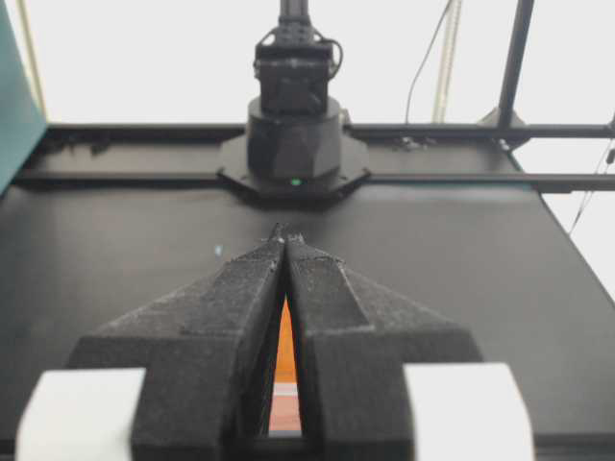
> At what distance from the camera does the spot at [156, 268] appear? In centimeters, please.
64.8 centimeters
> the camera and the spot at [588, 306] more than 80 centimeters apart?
No
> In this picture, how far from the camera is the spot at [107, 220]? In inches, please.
28.9 inches
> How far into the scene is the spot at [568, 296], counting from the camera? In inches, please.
24.2 inches
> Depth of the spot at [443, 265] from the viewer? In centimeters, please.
66.0 centimeters
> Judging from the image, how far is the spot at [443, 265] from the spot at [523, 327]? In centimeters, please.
11.4 centimeters
